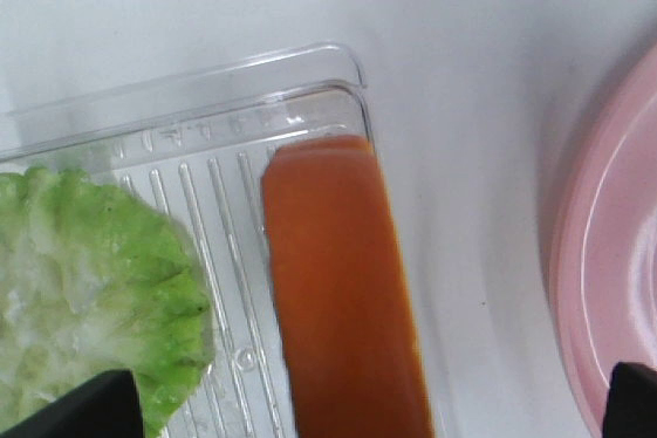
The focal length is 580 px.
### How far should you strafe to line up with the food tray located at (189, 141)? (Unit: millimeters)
65 millimeters left.

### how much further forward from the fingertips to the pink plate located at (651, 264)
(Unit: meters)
0.091 meters.

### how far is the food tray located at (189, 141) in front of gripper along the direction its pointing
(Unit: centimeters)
11.2 centimeters.

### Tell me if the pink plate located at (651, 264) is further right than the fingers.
Yes.

